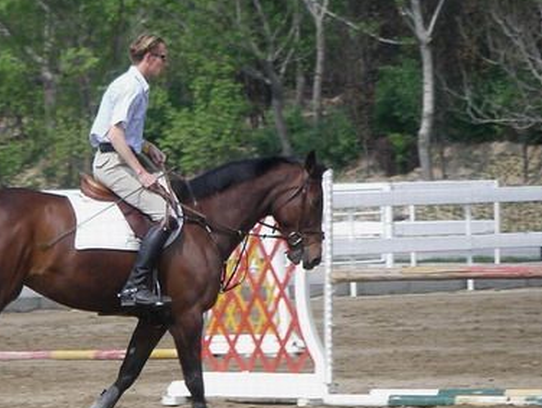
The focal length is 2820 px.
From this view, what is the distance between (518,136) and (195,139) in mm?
10883

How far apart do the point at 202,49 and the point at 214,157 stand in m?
3.46

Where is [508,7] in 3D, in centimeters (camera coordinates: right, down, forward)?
(629, -520, 7484)

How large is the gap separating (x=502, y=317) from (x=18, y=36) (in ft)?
144

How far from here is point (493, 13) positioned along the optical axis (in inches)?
2801

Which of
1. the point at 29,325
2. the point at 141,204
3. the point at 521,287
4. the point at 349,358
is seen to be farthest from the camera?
the point at 521,287

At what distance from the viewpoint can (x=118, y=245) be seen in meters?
17.8

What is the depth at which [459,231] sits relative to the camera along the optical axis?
44345mm

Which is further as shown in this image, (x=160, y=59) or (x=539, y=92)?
(x=539, y=92)

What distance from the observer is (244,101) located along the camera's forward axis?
77479 millimetres

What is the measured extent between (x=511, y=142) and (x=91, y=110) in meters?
12.3

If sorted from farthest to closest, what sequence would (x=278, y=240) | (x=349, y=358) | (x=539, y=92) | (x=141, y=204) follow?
(x=539, y=92)
(x=349, y=358)
(x=278, y=240)
(x=141, y=204)

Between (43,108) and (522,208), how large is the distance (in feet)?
48.4

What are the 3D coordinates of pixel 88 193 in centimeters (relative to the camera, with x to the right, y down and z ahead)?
(-117, -6, 1805)

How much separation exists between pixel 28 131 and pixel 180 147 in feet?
14.9

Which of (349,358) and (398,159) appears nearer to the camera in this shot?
(349,358)

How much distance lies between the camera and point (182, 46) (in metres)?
75.5

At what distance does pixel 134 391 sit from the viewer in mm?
23111

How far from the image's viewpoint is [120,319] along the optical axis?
116ft

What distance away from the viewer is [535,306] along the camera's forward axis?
34.7m

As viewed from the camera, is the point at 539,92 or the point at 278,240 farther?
the point at 539,92

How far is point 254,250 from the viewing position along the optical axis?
2160cm

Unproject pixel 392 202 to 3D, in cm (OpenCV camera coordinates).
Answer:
(174, -2, 4021)
